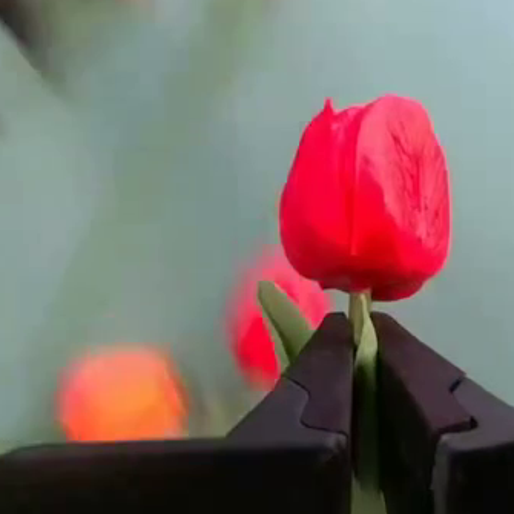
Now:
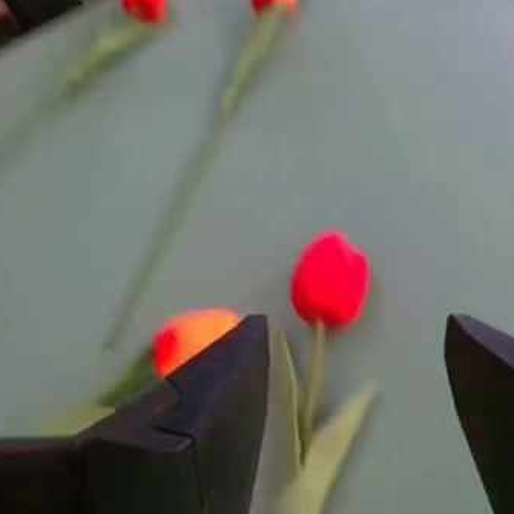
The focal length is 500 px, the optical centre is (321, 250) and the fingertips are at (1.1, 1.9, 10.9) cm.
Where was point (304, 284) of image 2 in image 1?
[243, 332]
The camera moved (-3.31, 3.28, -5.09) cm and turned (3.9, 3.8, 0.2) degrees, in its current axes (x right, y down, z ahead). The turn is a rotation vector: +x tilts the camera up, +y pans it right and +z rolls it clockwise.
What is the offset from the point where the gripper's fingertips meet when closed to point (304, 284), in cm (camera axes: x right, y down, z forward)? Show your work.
Match in image 1: (243, 332)
Lens distortion: small
Without the rotation = (243, 332) rotated by (-3.9, -3.8, -0.2) degrees = (208, 369)
Parallax in x = 208 - 304 = -96 px
Pixels from centre = 208 - 321 = -113 px
Depth = (focal length * move right - pixels from centre * move ahead) / parallax = (500 * (-3.31) - (-113) * (-5.09)) / (-96) = (-1655 - 575.17) / (-96) = -2230.17 / (-96) = 23.2 cm
Right of the camera = (x - centre x) * depth / focal length = (304 - 321) * 23.2 / 500 = -0.8 cm
Down from the camera = (y - centre y) * depth / focal length = (284 - 250) * 23.2 / 500 = 1.6 cm
Offset = (right, down, depth) - fingertips = (-0.8, 1.6, 23.2) - (1.1, 1.9, 10.9) = (-1.9, -0.3, 12.3) cm
Is that point where the fingertips would close? no
